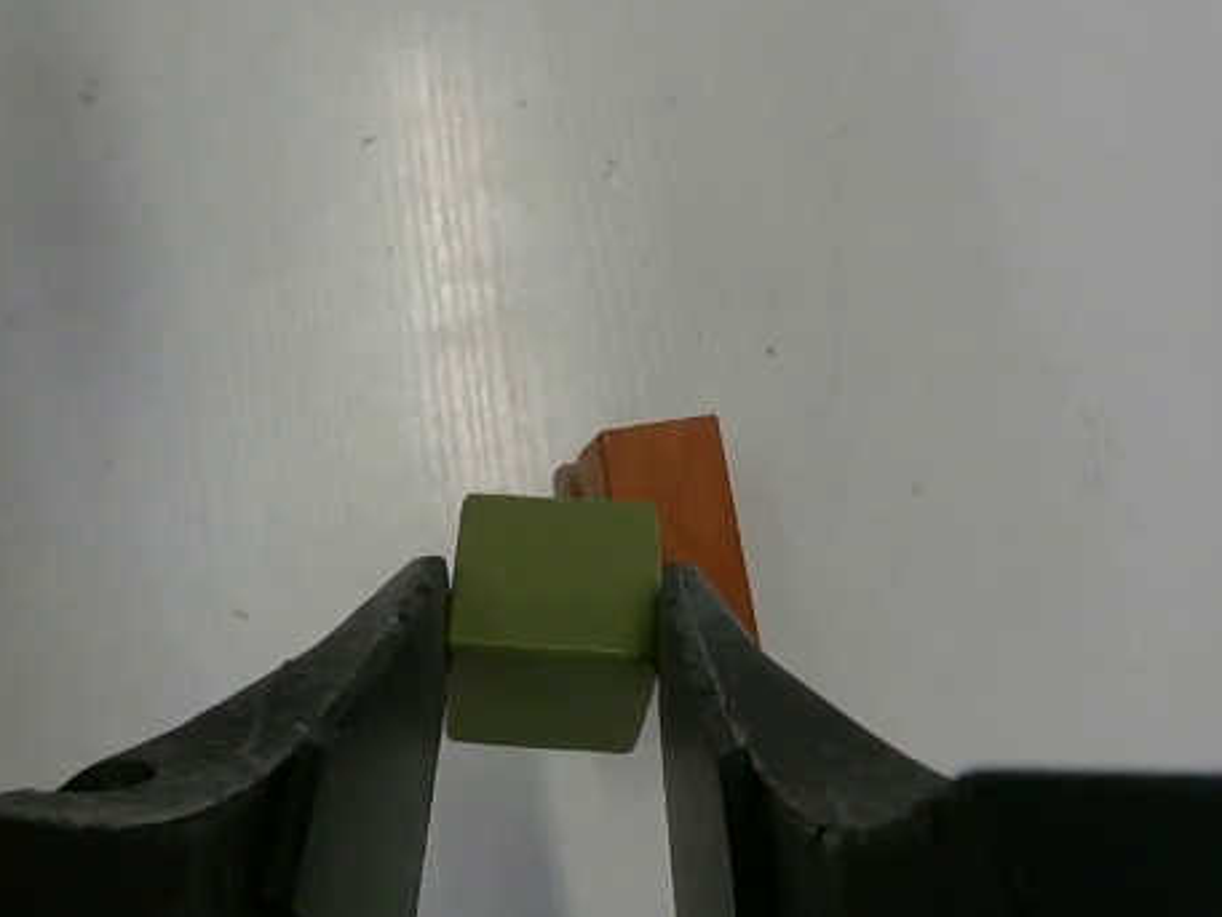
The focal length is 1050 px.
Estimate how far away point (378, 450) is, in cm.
31.4
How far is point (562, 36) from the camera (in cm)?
34.2
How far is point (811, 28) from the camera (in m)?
0.356
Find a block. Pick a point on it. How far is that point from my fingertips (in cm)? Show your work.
Where the fingertips would meet: at (551, 587), depth ~ 14.9 cm
Block: at (554, 592), depth ~ 14.9 cm
Forward = object depth - fingertip depth = 14.9 - 14.9 = 0.0 cm
Right of the fingertips ~ 0.0 cm
Down from the fingertips ~ 0.1 cm
Straight-line distance = sqrt(forward**2 + right**2 + down**2) = sqrt(0.0**2 + 0.0**2 + 0.1**2) = 0.1 cm
